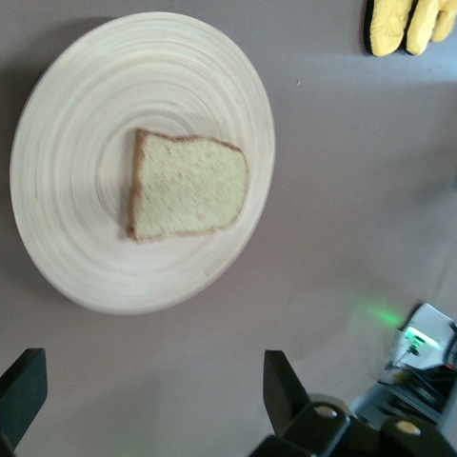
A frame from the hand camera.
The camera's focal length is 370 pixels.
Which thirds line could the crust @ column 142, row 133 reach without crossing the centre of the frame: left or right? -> left
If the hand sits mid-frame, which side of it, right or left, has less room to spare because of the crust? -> left
